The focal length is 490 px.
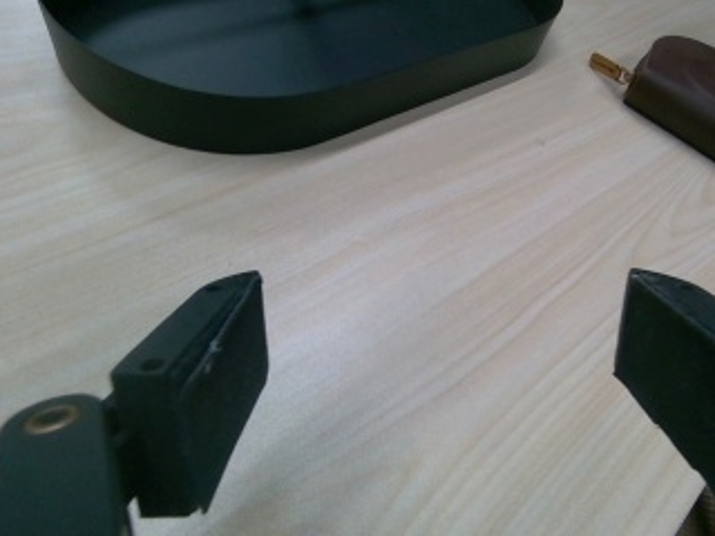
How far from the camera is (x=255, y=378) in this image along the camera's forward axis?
0.094 m

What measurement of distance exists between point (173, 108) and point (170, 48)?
0.066 metres

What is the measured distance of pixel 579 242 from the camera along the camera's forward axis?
0.696 feet

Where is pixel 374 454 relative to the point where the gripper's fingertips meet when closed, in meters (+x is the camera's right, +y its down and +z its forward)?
(-0.014, 0.049, 0.033)

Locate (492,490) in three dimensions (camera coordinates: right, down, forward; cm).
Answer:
(4.1, 6.8, 14.4)

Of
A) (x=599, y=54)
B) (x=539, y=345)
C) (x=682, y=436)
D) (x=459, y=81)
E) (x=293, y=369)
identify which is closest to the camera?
(x=682, y=436)

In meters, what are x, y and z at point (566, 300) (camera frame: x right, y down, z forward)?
(0.085, 0.013, 0.192)

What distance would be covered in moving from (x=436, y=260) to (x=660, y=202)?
0.140 metres

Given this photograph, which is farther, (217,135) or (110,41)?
(110,41)

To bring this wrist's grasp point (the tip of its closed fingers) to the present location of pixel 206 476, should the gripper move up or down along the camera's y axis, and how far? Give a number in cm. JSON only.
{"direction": "down", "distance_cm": 2.5}

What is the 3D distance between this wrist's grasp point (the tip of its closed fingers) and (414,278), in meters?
0.073

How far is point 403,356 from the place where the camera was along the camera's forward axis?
164mm

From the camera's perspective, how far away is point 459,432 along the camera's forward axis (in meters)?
0.153

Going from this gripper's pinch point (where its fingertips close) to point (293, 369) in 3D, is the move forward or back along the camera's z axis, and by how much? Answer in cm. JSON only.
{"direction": "forward", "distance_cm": 4.4}

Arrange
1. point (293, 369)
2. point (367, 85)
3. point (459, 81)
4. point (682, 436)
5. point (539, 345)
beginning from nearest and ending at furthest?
point (682, 436)
point (293, 369)
point (539, 345)
point (367, 85)
point (459, 81)

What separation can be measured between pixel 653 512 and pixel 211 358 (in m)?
0.153

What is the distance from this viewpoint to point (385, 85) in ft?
0.704

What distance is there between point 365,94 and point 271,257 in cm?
8.6

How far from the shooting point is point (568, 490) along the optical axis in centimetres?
14.8

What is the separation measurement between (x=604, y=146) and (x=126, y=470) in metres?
0.273

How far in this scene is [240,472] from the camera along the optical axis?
13.6 centimetres

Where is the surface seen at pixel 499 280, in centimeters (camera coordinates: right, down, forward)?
(5.7, 0.5, 19.1)

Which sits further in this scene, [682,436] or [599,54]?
[599,54]

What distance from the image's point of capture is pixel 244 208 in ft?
0.616

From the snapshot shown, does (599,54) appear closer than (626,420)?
No

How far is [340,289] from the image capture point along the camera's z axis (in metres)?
0.175
